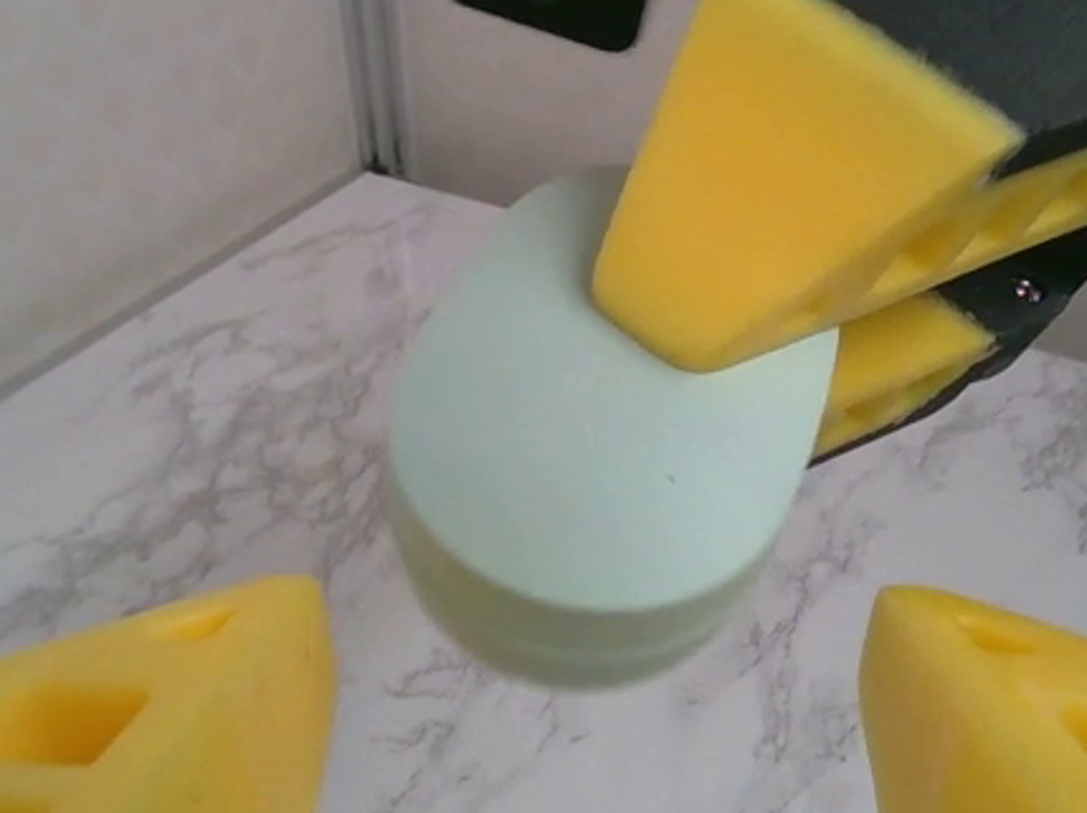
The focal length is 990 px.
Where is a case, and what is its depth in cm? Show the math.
Location: (581, 459)
Endpoints: (426, 324), (761, 561)
Size in the image = sqrt((761 - 426)**2 + (561 - 324)**2) = 410 px
Actual size ~ 3.9 cm
Depth = focal length * actual size / size in the image = 990 * 3.9 / 410 = 9.4 cm
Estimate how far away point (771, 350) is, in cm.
10.1
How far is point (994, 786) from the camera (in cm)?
6.3
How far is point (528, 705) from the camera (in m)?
0.429
